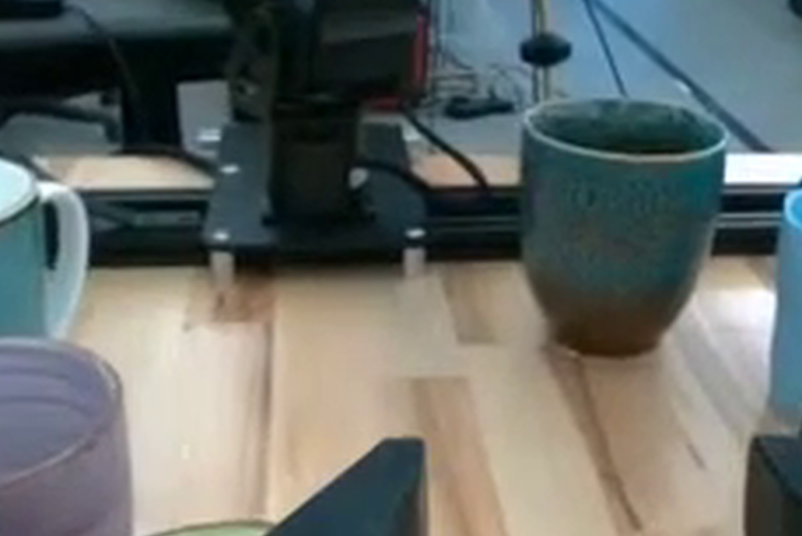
[INFO] longest extent of the dark mug at (597, 194) (centimeters): 12.9
[INFO] width of the dark mug at (597, 194) in scene (centimeters): 9.0
[INFO] depth to the white handle at (68, 275) (centimeters): 48.0
